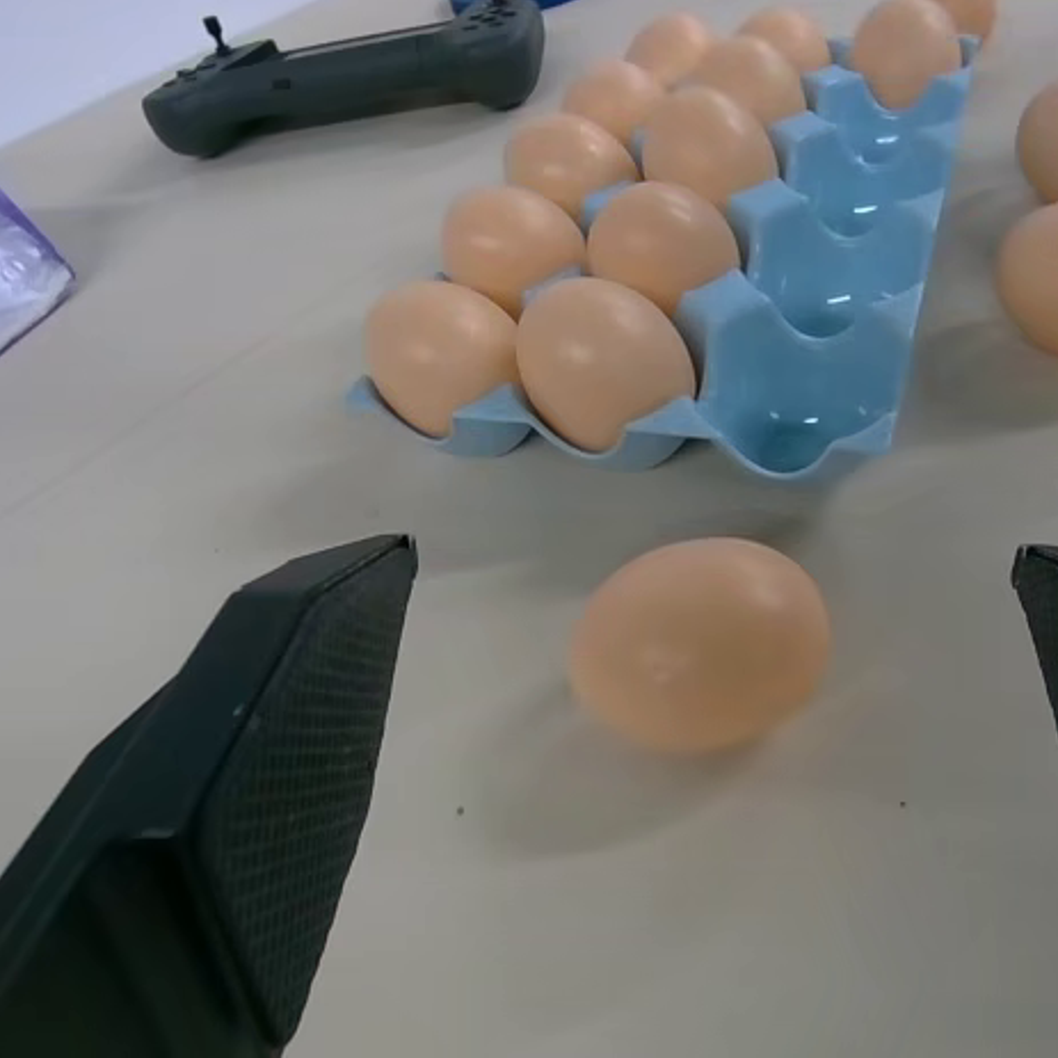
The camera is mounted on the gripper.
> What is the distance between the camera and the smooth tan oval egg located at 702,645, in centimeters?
15.6cm or so.
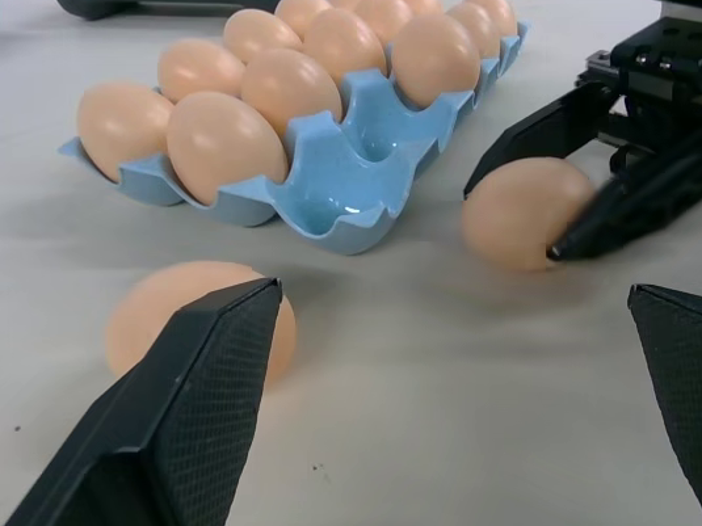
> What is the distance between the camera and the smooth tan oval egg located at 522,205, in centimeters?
17.0cm or so.
